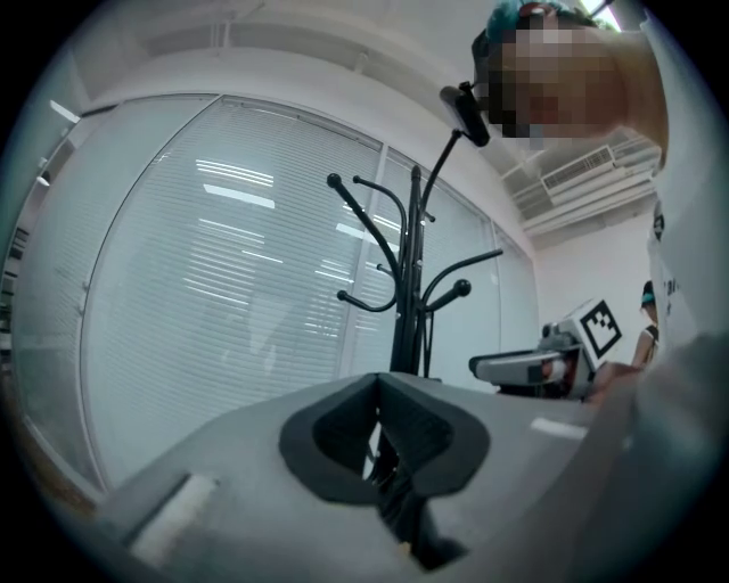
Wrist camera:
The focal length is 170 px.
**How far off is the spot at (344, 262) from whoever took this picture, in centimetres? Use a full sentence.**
The spot at (344, 262) appears at a camera distance of 73 centimetres.

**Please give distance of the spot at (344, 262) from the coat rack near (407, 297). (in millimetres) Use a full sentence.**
The vector from the spot at (344, 262) to the coat rack near (407, 297) has a length of 473 millimetres.

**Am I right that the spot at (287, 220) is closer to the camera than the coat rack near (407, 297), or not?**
no

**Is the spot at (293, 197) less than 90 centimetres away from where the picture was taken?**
yes

